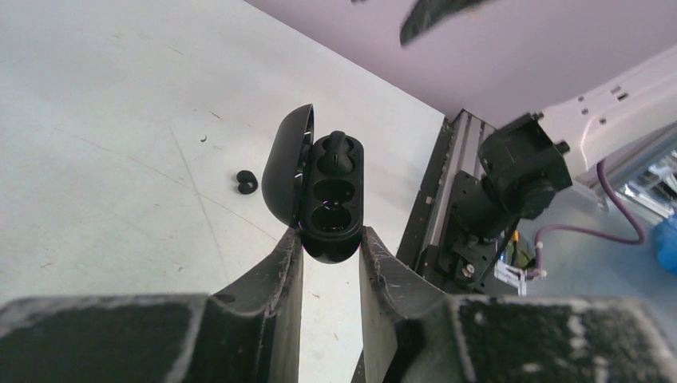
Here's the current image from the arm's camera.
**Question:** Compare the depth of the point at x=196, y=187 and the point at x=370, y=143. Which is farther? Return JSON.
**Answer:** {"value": "point at x=370, y=143"}

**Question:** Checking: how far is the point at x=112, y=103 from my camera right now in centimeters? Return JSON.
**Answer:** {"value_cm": 37.3}

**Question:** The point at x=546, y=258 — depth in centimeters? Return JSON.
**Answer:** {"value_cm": 46.4}

